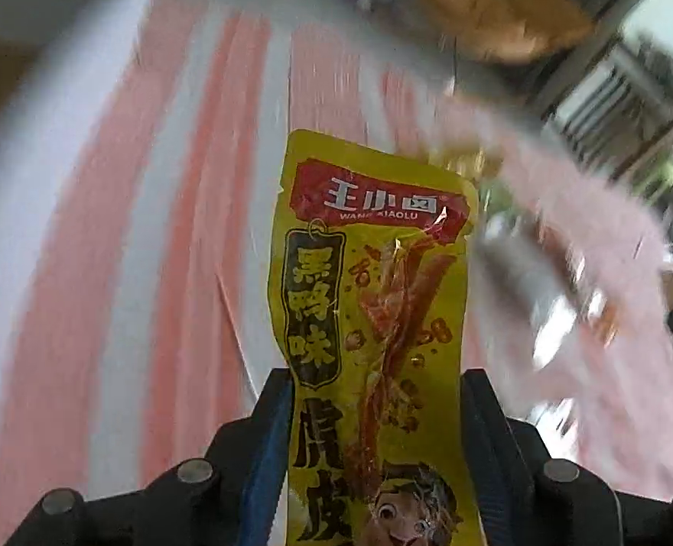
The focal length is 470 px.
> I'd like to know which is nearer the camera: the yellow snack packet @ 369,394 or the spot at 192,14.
The yellow snack packet @ 369,394
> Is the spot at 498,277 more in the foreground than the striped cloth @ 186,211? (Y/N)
N
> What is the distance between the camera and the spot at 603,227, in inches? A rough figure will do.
24 in
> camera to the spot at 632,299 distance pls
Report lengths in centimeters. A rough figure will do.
53 cm
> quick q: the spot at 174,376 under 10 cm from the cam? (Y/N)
N
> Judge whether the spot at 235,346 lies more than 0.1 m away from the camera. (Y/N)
Y
